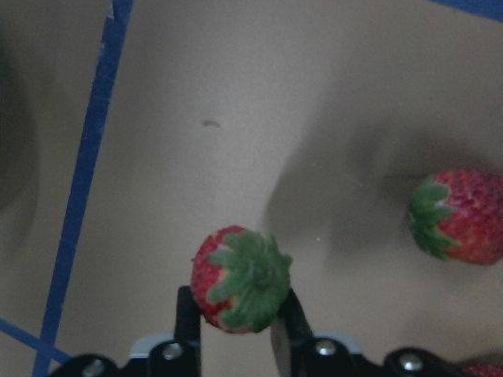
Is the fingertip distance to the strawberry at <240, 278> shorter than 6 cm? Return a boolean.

true

